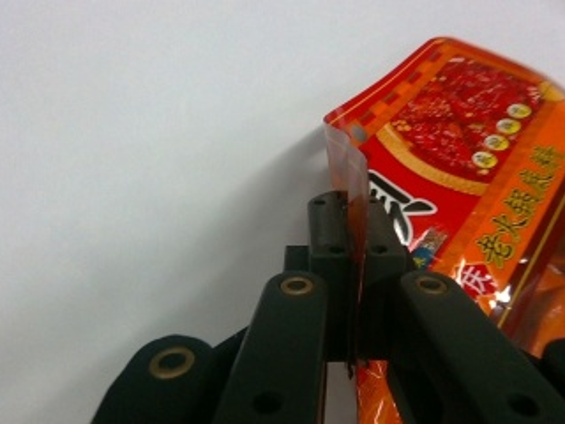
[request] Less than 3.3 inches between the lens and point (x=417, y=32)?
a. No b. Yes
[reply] a. No
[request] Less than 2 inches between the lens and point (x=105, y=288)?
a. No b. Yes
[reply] a. No
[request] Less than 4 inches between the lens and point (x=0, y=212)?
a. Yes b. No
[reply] b. No
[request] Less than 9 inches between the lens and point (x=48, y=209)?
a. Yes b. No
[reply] a. Yes
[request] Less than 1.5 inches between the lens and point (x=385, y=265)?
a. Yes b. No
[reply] b. No
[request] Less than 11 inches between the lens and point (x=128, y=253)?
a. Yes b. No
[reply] a. Yes
